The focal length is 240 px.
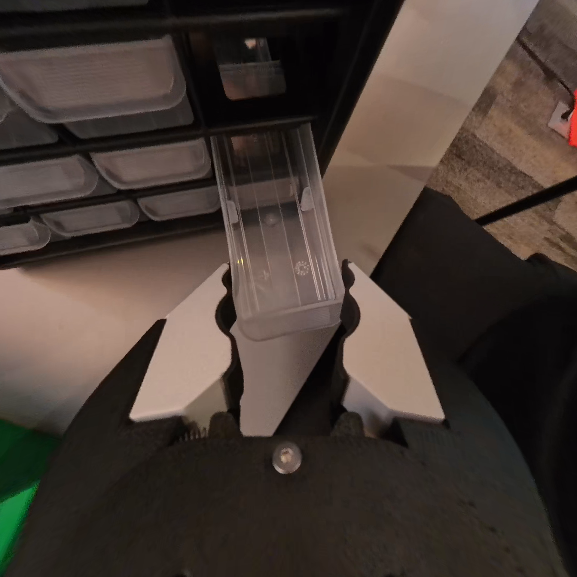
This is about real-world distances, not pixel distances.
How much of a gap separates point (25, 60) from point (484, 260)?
0.374 metres

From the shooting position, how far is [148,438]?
56 mm

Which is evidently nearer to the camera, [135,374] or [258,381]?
[135,374]

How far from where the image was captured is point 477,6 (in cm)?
28.8

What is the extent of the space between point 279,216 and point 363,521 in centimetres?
13.7

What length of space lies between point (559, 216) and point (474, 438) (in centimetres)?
159.8

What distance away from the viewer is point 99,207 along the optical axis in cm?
16.1

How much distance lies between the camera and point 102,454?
0.053 m

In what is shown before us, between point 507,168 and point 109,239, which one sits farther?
point 507,168

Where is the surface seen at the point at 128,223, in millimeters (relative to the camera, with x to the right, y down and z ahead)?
(-114, -46, 172)

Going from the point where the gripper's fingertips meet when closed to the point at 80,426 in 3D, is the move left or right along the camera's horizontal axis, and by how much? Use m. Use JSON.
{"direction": "left", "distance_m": 0.050}

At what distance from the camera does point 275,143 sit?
146 mm

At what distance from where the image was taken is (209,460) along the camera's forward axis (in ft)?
0.159

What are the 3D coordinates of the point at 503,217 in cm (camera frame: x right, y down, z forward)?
(54.6, -18.1, 61.4)

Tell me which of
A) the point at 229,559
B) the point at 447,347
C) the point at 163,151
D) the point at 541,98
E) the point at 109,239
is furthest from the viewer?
the point at 541,98

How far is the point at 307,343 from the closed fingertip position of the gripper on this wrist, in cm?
10.4

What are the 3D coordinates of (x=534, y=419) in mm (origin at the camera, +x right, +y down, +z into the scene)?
(172, 91, 169)

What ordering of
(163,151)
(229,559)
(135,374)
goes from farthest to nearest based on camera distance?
1. (163,151)
2. (135,374)
3. (229,559)

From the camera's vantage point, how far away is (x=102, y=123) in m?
0.108

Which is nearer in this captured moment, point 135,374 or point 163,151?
point 135,374

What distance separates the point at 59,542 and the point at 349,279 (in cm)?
11.3

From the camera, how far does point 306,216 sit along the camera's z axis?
0.143 m

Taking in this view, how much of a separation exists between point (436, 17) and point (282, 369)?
1.410ft

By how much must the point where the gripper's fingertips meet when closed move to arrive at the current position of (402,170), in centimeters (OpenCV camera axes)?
(12.1, -10.9, 10.5)

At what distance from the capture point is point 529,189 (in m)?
1.079

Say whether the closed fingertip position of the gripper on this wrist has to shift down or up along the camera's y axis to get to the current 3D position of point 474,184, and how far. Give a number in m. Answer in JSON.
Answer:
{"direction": "up", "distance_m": 0.434}

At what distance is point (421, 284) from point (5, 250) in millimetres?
348
